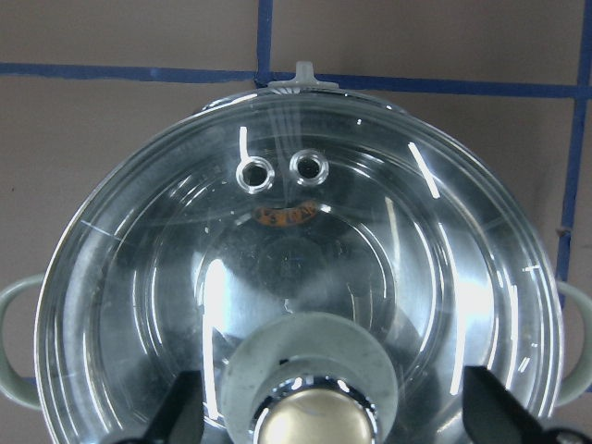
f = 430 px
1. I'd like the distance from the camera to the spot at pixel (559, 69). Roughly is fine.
~32cm
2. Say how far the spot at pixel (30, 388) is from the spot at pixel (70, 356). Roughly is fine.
~4cm
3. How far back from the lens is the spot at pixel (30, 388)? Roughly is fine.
~21cm
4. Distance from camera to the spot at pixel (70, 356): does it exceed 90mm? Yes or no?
yes
